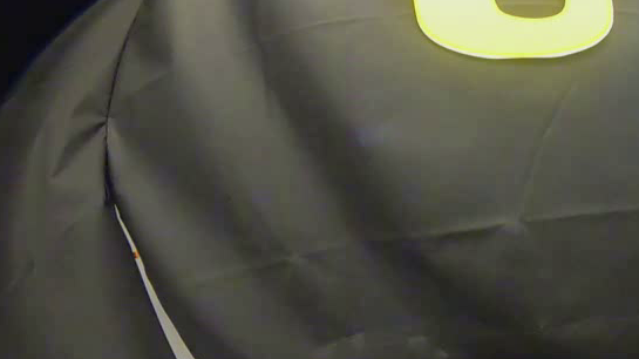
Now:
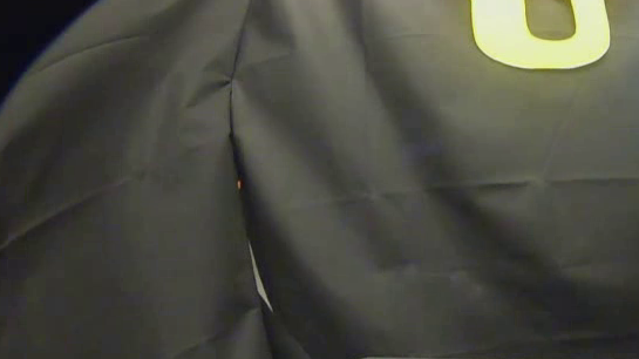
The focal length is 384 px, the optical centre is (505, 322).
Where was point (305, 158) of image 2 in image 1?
[205, 216]
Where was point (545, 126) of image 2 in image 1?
[521, 142]
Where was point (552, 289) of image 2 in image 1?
[533, 351]
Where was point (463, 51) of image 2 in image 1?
[401, 39]
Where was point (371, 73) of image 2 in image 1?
[272, 85]
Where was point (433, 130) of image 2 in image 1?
[362, 160]
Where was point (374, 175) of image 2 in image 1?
[292, 229]
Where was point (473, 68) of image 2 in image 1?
[414, 63]
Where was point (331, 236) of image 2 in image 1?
[255, 310]
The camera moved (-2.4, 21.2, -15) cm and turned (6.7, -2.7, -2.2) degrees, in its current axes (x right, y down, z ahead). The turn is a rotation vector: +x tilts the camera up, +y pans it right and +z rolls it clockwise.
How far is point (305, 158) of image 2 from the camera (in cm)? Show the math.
Same point in image 1: (205, 216)
Lens distortion: too large to triangulate
Depth by eye: about 58.7 cm
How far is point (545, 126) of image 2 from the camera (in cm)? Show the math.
Same point in image 1: (521, 142)
Lens distortion: too large to triangulate
Depth by eye: about 64.8 cm
